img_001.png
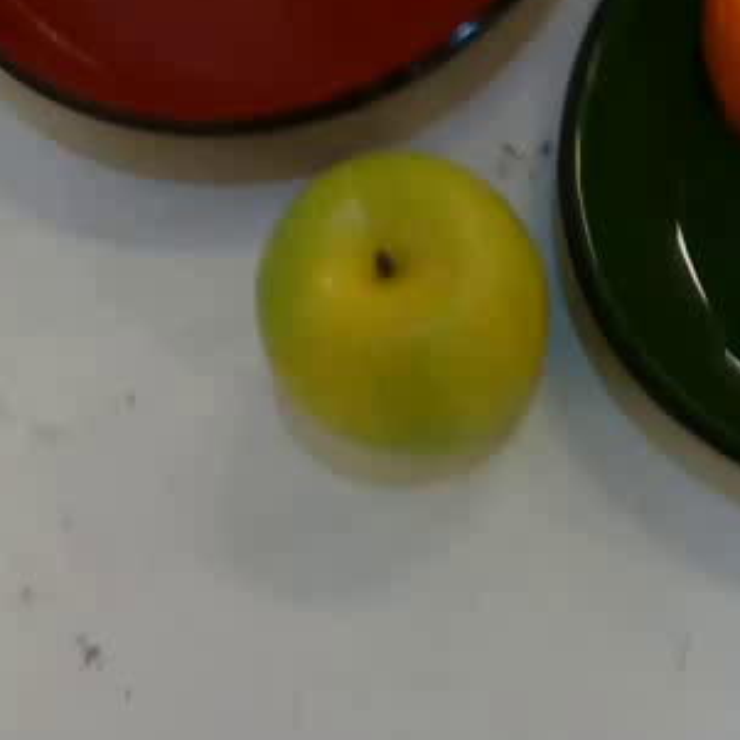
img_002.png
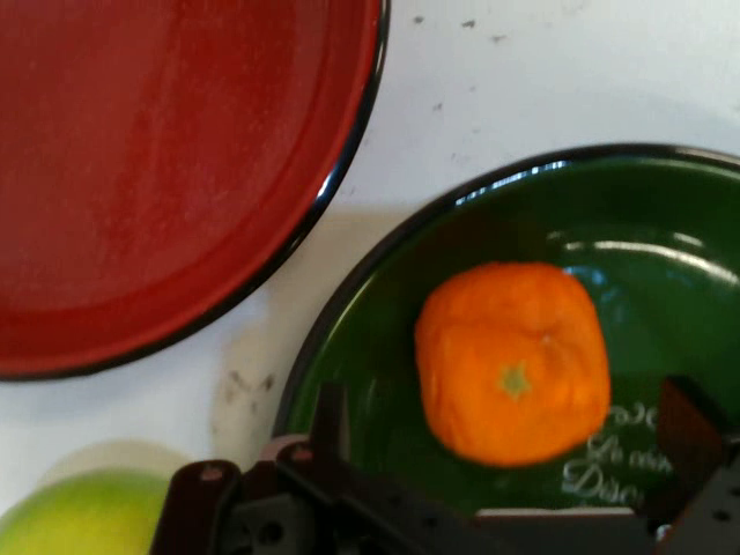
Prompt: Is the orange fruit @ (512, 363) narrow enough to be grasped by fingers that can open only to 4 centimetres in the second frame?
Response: no

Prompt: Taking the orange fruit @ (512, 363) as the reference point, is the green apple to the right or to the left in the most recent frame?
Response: left

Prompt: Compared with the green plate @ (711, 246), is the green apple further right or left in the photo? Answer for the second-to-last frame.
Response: left

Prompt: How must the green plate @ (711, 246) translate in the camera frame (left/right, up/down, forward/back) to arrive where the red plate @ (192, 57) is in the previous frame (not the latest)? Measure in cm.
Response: left by 16.8; up by 7.2; forward by 4.3

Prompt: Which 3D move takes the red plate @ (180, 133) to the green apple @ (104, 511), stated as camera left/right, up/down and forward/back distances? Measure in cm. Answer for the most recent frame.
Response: left by 0.5; down by 11.8; back by 6.1

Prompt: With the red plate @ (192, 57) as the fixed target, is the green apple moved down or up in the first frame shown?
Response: up

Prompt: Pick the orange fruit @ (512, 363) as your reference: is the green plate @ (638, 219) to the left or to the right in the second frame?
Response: right

